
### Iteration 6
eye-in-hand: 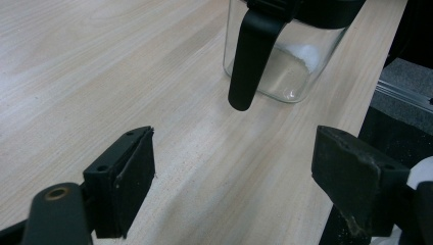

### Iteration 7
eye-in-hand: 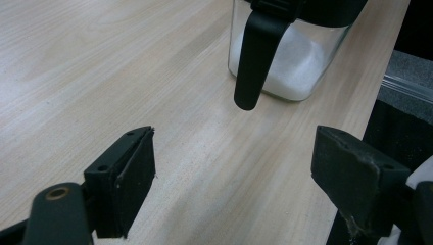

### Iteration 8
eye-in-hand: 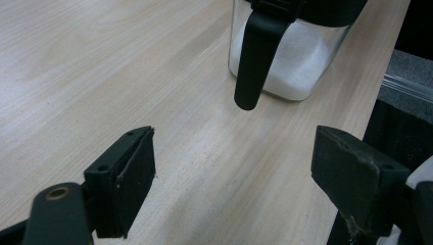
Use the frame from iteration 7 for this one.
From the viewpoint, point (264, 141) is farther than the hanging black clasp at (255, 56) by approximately thirty-seven millimetres.
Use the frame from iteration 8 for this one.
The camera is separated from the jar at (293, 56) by one hundred thirty-nine millimetres.
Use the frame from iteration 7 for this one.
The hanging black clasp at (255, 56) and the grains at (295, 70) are forty-three millimetres apart.
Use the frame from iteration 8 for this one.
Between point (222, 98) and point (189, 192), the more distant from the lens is point (222, 98).
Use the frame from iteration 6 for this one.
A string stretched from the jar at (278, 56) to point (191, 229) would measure one hundred fourteen millimetres.
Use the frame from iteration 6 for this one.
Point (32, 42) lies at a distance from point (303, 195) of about two hundred fifty-five millimetres.
